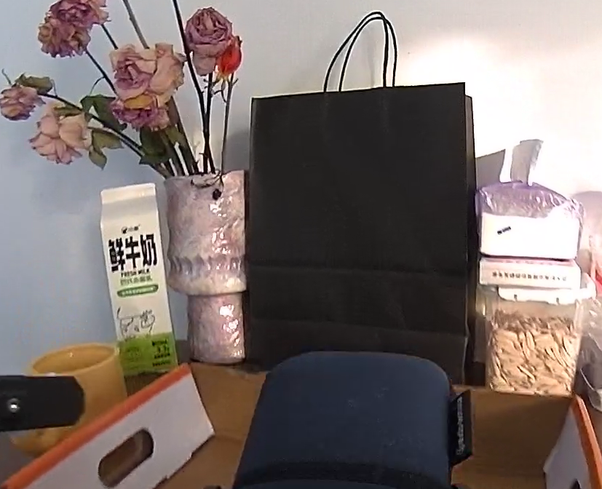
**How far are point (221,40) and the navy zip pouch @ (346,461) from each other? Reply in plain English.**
The real-world distance between point (221,40) and the navy zip pouch @ (346,461) is approximately 0.506 meters.

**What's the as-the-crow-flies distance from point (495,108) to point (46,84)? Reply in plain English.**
Measured in 3D, the distance from point (495,108) to point (46,84) is 0.584 meters.

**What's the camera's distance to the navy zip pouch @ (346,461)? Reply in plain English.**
The image puts the navy zip pouch @ (346,461) at a depth of 0.120 meters.

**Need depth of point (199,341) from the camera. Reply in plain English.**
Point (199,341) is at a depth of 0.687 meters.

